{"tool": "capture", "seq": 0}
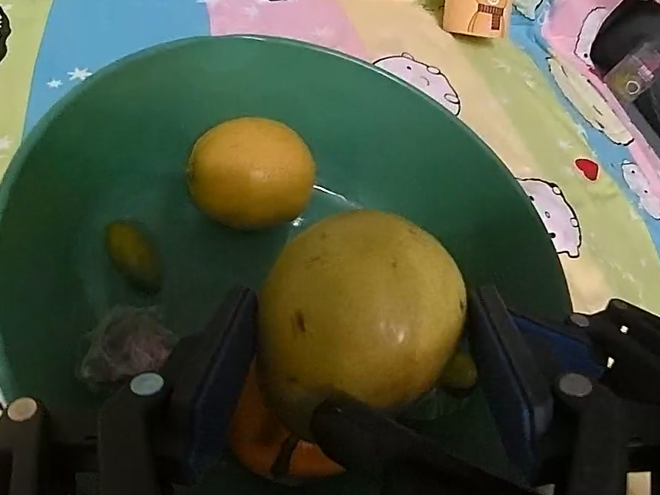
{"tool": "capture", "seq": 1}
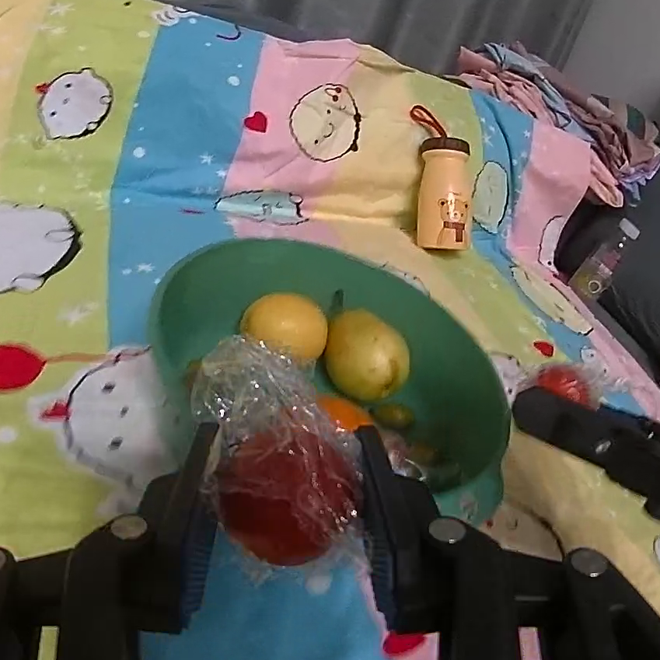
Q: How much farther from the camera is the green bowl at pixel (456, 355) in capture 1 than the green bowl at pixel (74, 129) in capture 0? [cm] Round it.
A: 18
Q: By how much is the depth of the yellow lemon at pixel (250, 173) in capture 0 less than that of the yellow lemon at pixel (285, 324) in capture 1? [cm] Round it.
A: 12
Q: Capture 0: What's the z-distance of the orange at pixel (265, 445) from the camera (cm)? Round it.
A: 12
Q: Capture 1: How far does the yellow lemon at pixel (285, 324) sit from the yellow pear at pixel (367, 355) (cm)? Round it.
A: 6
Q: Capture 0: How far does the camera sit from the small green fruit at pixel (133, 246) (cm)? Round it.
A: 17
